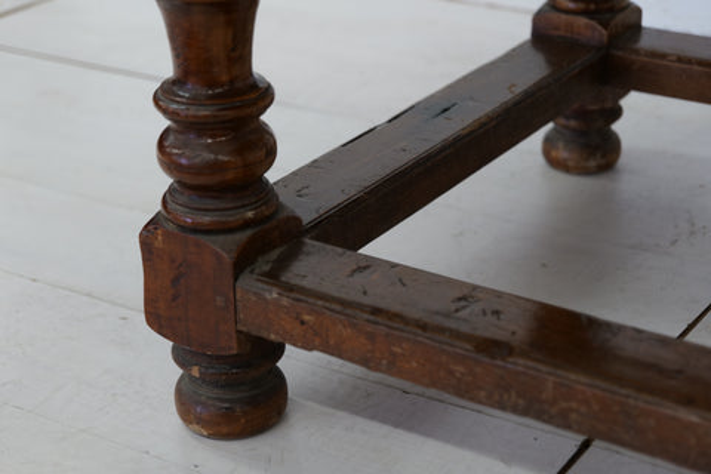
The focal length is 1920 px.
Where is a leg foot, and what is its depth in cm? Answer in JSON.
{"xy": [231, 390], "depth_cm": 107.0}
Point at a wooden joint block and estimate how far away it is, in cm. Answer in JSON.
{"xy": [203, 279], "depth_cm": 103.8}
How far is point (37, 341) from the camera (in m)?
1.183
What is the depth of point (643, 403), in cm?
92.0
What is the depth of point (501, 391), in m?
0.964
